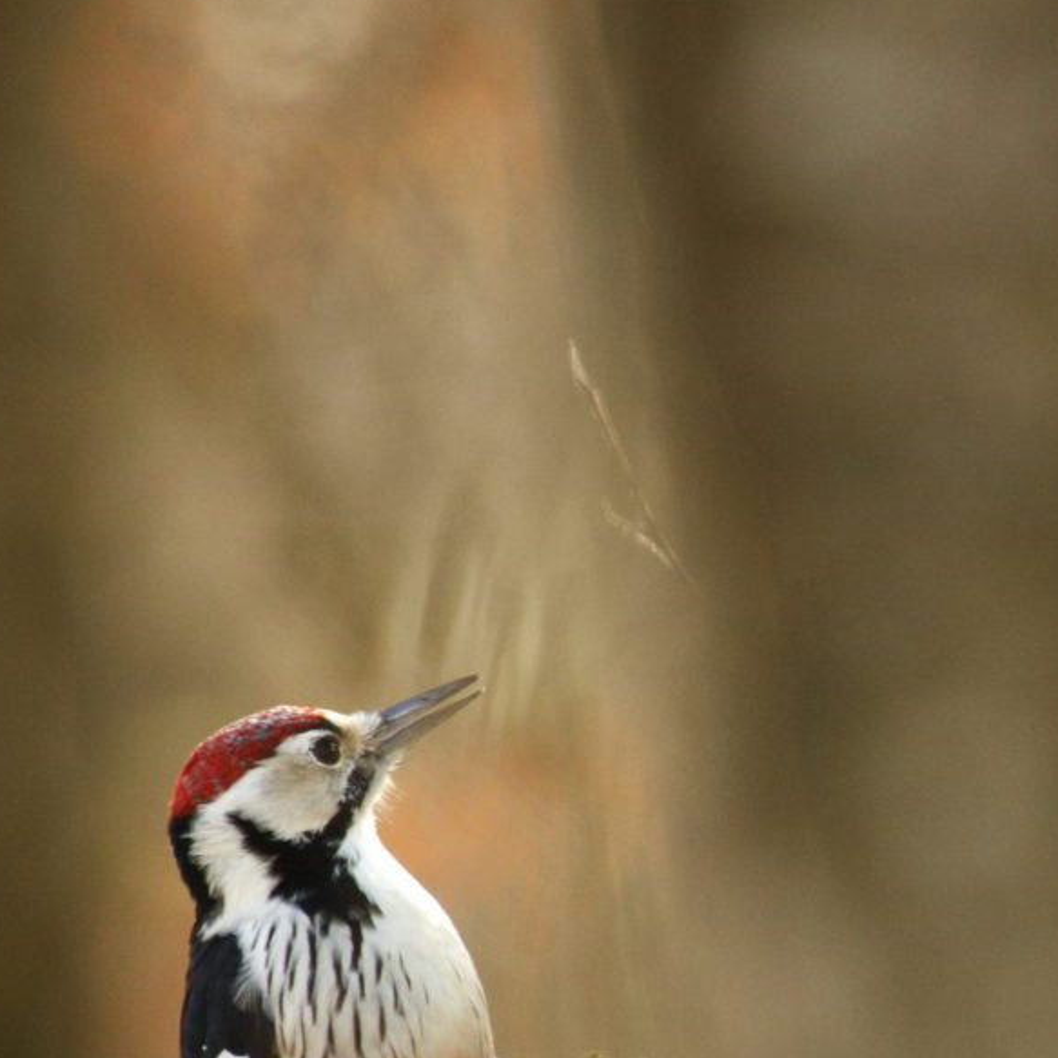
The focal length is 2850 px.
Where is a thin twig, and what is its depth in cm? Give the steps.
Pixel: (643, 509)
Endpoints: (570, 343), (692, 585)
Size in the image = sqrt((692 - 570)**2 + (585 - 343)**2) = 271 px
Real size ~ 5.5 cm
Distance = focal length * real size / size in the image = 2850 * 5.5 / 271 = 57.8 cm
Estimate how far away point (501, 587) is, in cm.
66.3
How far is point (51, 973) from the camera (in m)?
0.760
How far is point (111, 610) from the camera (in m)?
0.753
